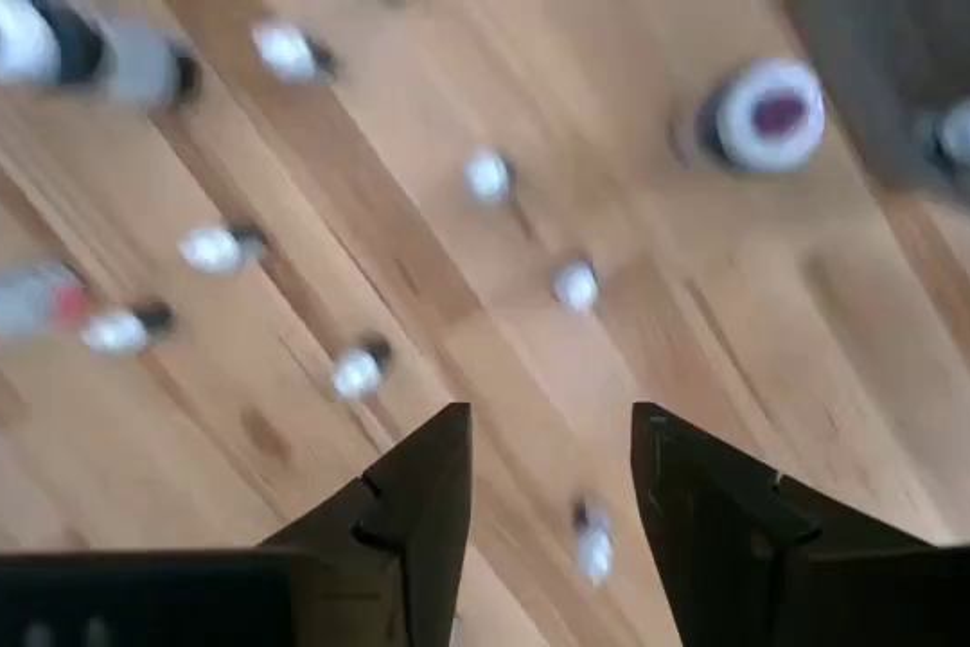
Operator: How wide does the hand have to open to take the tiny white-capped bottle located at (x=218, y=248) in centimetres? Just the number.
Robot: 2.3
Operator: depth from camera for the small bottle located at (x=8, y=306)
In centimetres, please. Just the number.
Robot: 27.8
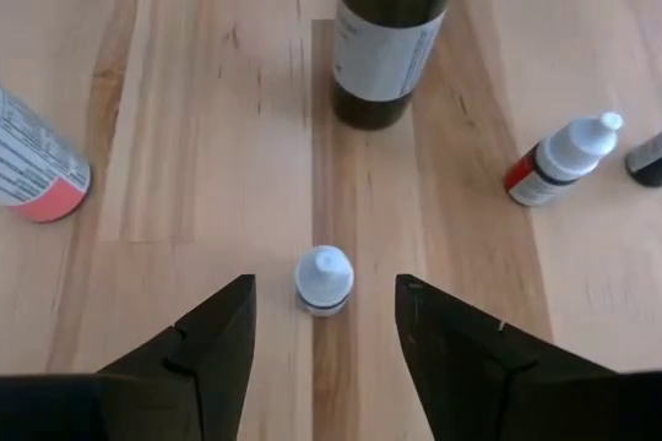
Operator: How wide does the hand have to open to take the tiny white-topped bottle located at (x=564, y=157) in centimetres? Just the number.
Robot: 1.7
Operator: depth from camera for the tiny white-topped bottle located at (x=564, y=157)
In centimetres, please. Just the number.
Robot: 12.8
